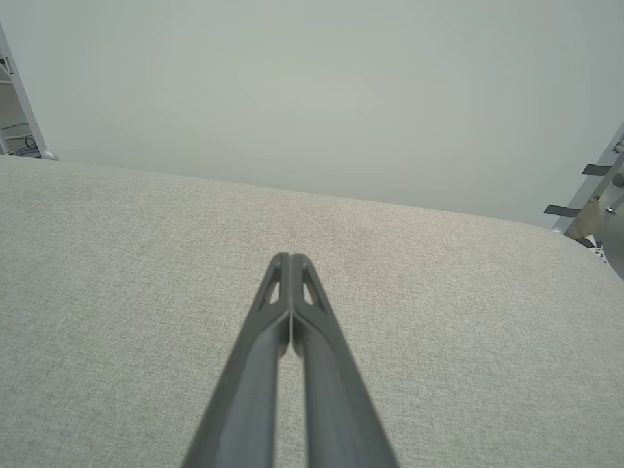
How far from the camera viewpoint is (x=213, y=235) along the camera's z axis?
0.34 metres

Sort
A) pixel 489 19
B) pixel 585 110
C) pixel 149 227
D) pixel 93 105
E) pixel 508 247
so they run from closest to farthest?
pixel 149 227 < pixel 508 247 < pixel 489 19 < pixel 585 110 < pixel 93 105

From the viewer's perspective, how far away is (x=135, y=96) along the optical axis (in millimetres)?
609

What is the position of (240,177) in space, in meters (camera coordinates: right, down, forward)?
(-0.162, -0.126, 0.700)

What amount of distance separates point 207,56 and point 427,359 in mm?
584

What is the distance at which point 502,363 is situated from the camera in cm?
26.5

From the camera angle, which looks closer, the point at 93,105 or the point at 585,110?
the point at 585,110

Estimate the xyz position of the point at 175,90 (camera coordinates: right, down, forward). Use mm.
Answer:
(-267, -283, 596)

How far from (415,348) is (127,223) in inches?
12.29

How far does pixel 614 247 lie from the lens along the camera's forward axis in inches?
48.13

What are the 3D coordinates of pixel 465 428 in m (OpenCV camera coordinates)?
(0.102, 0.130, 0.220)

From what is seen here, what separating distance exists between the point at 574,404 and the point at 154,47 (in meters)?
0.74

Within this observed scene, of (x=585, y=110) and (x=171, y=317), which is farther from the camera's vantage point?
(x=585, y=110)

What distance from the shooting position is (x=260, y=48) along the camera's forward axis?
0.54 m

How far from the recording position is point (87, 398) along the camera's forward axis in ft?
0.63

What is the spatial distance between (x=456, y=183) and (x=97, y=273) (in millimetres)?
634

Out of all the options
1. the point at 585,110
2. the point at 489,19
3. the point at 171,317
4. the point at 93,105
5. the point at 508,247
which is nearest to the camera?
the point at 171,317

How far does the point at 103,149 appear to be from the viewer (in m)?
0.69

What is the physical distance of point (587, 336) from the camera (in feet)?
1.00

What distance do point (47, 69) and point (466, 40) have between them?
79.2 centimetres

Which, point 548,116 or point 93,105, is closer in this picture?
point 548,116

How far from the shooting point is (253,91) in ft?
1.92

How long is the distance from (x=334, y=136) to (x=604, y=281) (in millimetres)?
448
